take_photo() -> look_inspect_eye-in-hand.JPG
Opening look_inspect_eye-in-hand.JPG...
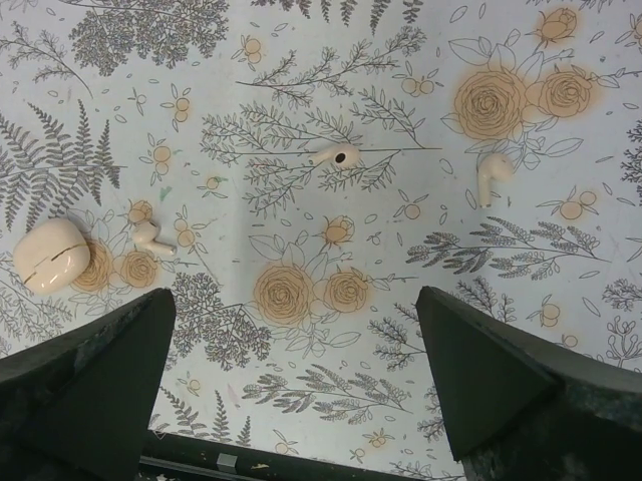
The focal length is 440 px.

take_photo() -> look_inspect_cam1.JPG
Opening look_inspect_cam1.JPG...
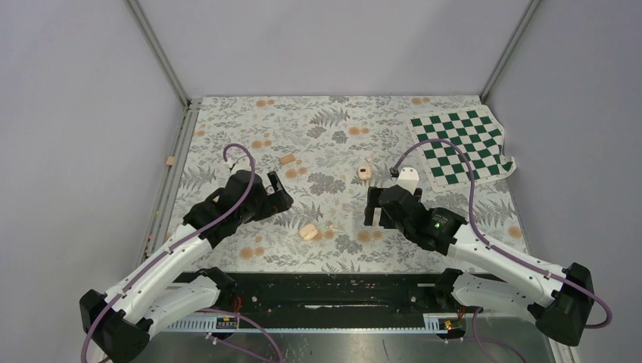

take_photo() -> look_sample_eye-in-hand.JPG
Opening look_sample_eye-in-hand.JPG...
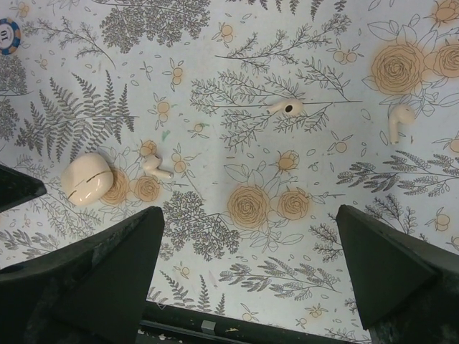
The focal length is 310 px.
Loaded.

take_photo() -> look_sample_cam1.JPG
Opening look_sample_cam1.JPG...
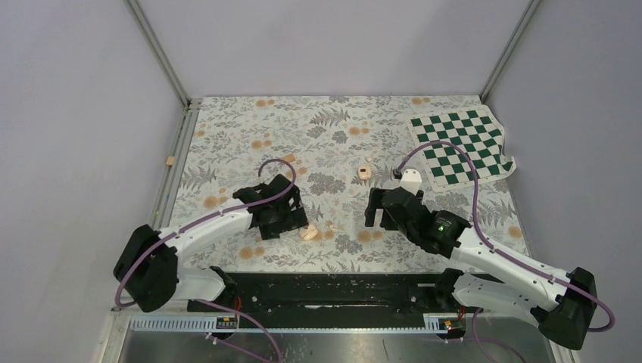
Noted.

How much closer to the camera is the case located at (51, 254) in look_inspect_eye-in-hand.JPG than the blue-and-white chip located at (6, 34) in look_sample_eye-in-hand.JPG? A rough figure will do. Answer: 2 inches
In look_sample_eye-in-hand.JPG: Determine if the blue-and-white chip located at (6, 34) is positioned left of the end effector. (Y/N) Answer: Y
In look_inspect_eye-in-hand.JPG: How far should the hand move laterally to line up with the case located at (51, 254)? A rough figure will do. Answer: Left: 7 inches
